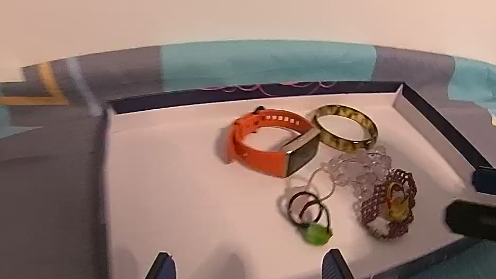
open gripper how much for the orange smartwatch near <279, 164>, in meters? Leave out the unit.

0.067

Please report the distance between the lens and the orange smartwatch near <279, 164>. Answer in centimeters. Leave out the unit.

22.2

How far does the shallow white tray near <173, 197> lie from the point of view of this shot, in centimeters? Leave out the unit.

20.9

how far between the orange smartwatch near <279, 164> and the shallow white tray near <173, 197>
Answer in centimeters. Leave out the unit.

7.5

